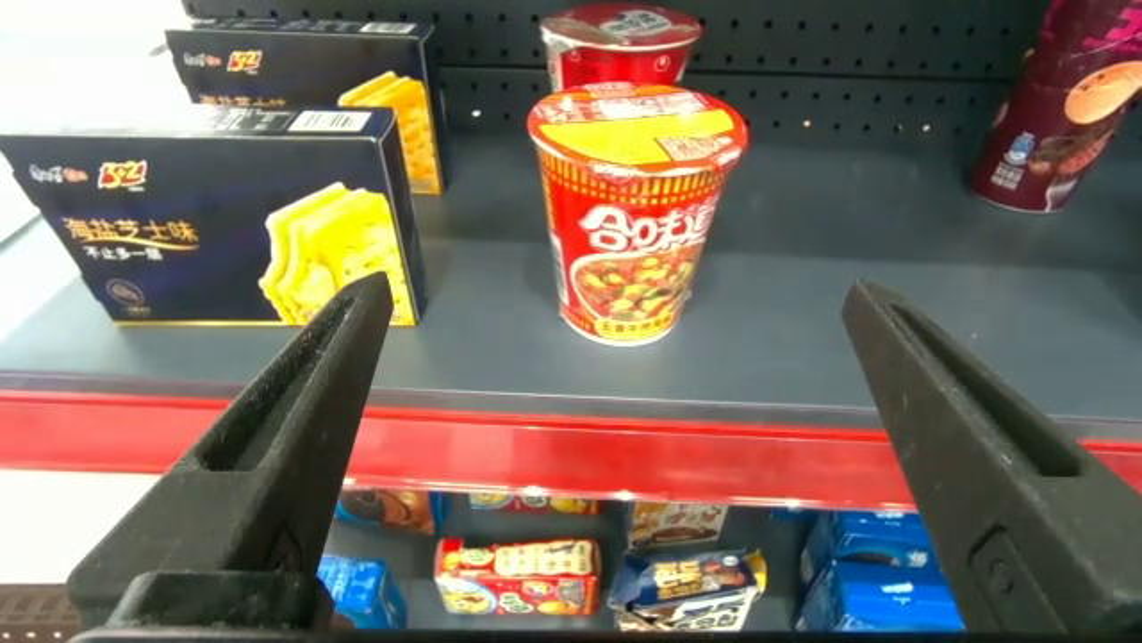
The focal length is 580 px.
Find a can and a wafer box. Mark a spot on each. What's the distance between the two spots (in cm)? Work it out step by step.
Can: at (639, 143), depth ≈ 22.6 cm
Wafer box: at (272, 63), depth ≈ 32.9 cm
Offset in the image plane ≈ 21.2 cm
Depth offset = 32.9 - 22.6 = 10.3 cm
Total distance = √(offset in the image plane² + depth offset²) = √(21.2² + 10.3²) = 23.6 cm
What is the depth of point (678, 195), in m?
0.222
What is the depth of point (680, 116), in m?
0.249
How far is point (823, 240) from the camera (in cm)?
35.5
